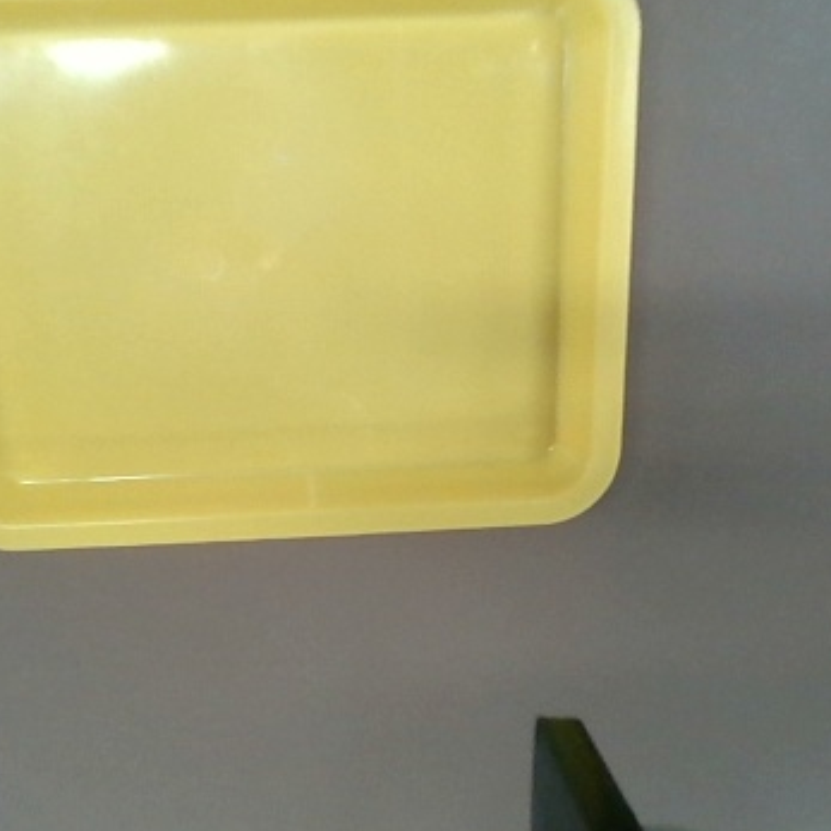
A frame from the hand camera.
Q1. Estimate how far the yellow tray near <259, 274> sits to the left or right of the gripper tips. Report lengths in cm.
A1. left 2.1

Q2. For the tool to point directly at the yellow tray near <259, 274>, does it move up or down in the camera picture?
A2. up

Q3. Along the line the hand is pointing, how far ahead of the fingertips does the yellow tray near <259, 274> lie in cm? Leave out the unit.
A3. 29.7

